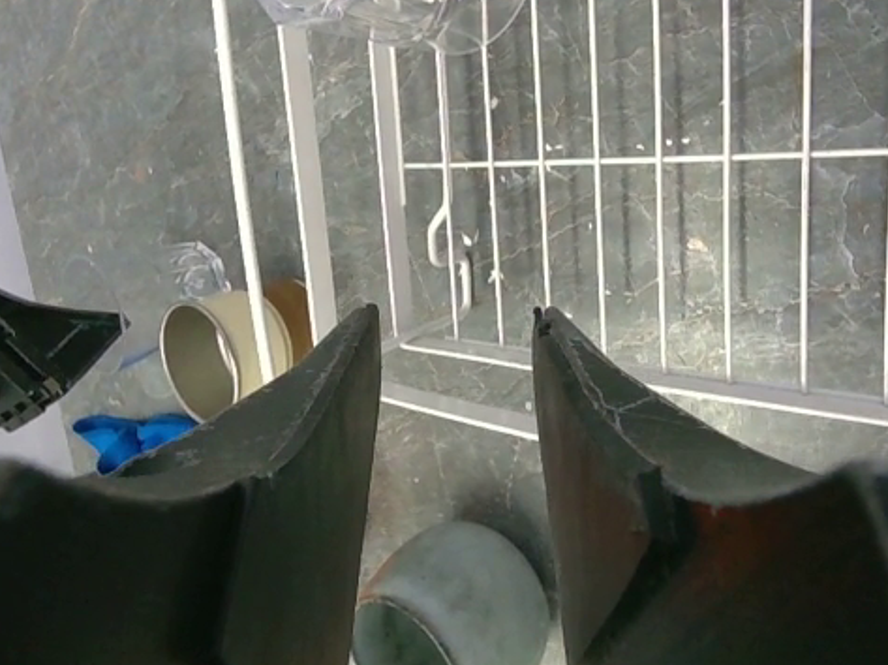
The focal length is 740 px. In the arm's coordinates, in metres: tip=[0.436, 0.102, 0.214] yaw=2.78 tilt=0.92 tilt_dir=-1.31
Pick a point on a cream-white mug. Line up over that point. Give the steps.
Cream-white mug: at (220, 320)
Spot straight below the gripper: (747, 219)
Error right in the picture: about -0.266 m
Error up in the picture: about -0.074 m
Picture right, in the arm's axes = (cos(yaw), sin(yaw)) = (cos(2.78), sin(2.78)) = (-0.935, 0.354)
Picture up, in the arm's axes = (-sin(yaw), cos(yaw)) = (-0.354, -0.935)
Move = error right * picture right + error up * picture up = -0.266 * (-0.935, 0.354) + (-0.074) * (-0.354, -0.935) = (0.275, -0.025) m
Target = tip + move = (0.436, 0.102) + (0.275, -0.025) = (0.711, 0.077) m
Length of the move = sqrt(0.275^2 + (-0.025)^2) = 0.276 m
Lined up before moving (within 0.02 m)? 0.276 >= 0.02, so no
